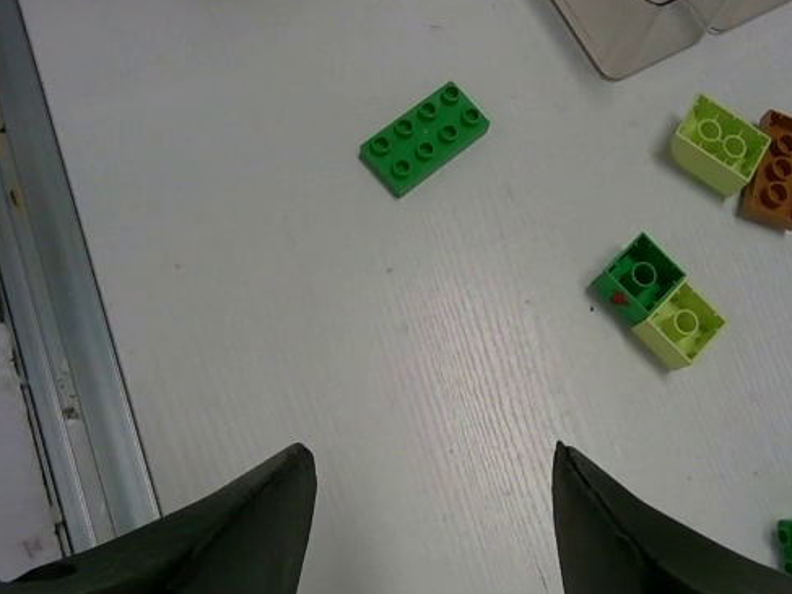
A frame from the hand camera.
grip width for the small green brick at pixel <446, 121>: 3.2 centimeters
the small green brick at pixel <446, 121> longest dimension: 6.3 centimeters
the small green brick at pixel <446, 121> z-depth: 33.4 centimeters
